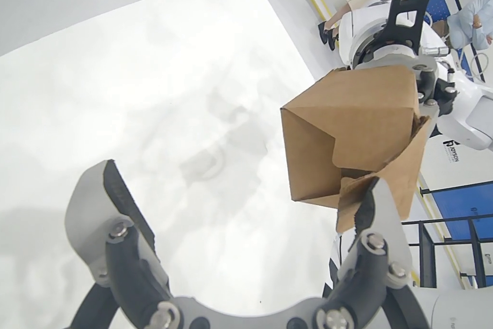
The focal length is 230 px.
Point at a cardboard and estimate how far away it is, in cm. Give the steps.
Pixel: (355, 127)
Endpoints: (286, 157), (427, 139)
Apparent size = √((427 - 286)² + (157 - 139)²) = 142 px
True size ≈ 8.0 cm
Depth = focal length × true size / apparent size = 230 × 8.0 / 142 = 13.0 cm
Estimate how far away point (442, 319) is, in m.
0.374
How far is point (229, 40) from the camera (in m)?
0.431
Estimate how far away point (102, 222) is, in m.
0.076
